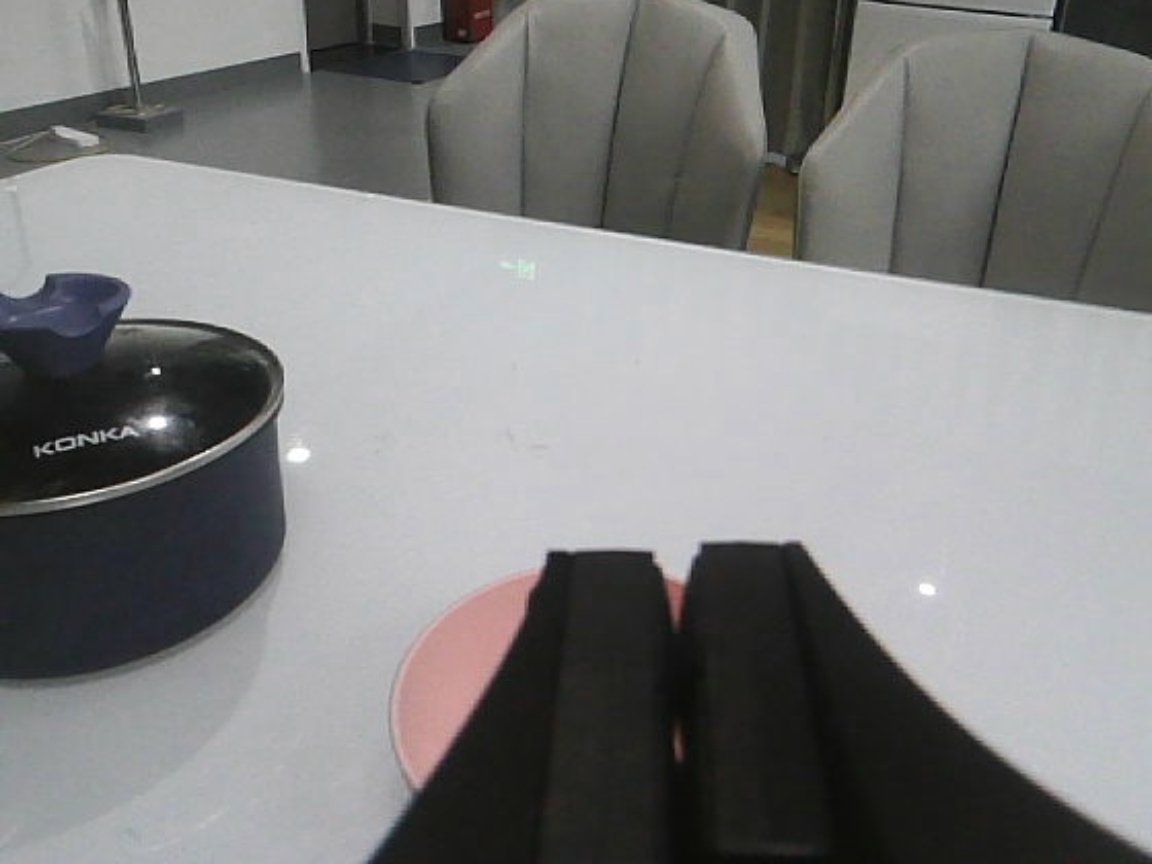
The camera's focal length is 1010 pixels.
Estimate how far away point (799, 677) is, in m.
0.087
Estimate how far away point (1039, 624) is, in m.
0.489
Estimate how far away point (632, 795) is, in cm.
7.4
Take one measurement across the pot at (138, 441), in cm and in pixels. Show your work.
True span: about 15.2 cm
Opposite edges: (141, 321), (141, 657)
Apparent span = 657 - 321 = 336 px
